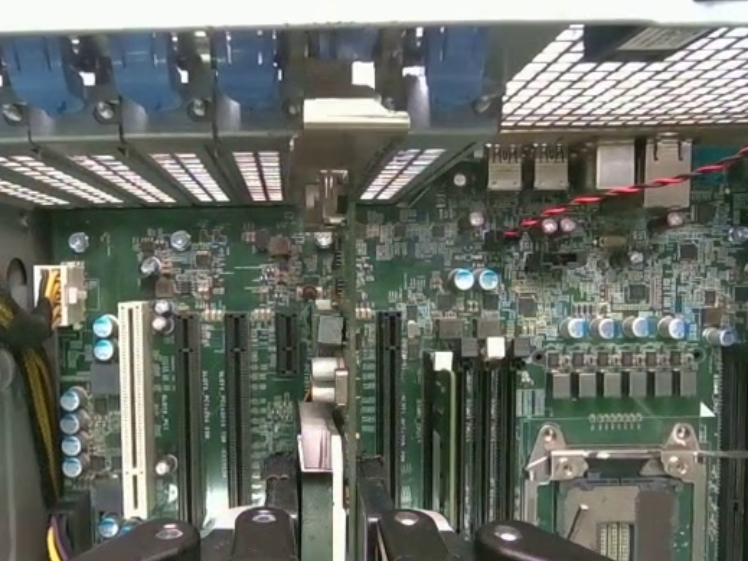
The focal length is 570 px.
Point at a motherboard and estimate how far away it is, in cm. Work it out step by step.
Position in the image: (538, 377)
Edge pixels: (59, 358), (726, 380)
Span in the image = √((726 − 59)² + (380 − 358)²) = 667 px
Physical span ≈ 27.8 cm
Depth = focal length × physical span ÷ span in the image = 570 × 27.8 ÷ 667 = 23.8 cm
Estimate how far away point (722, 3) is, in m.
0.083
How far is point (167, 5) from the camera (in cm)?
8.1
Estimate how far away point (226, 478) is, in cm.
23.5
